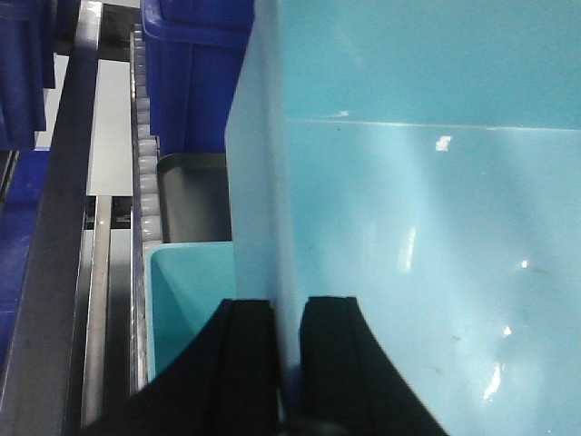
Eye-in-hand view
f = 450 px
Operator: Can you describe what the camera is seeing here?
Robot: A large, smooth light-blue surface, apparently the inside of a plastic bin, fills the right side of the view, with dark gripper parts at the bottom. On the left are dark and metallic rails, and dark blue plastic containers can be seen toward the top.
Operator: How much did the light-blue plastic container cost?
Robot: The photo doesn't show what it cost, so I can't tell.
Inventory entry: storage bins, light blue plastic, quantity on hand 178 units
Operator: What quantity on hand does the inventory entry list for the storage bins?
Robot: 178 units
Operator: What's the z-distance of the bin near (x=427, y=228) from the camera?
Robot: 22.4 centimeters
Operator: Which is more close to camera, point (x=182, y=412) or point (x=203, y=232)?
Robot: point (x=182, y=412)
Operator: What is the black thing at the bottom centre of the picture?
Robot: Part of the gripper
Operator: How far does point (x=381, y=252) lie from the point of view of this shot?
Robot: 21.3 centimeters
